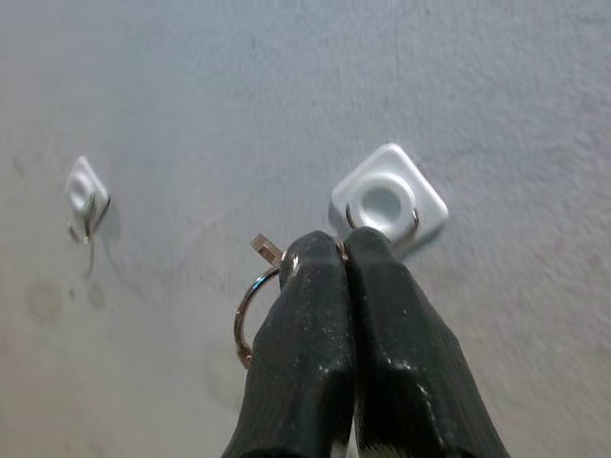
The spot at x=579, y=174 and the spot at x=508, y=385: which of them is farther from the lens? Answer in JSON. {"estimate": "spot at x=508, y=385"}
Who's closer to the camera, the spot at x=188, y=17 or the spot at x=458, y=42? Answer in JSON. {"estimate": "spot at x=458, y=42"}
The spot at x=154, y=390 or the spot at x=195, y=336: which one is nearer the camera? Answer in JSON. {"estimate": "spot at x=195, y=336"}
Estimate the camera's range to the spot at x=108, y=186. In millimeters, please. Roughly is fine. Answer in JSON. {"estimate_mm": 282}
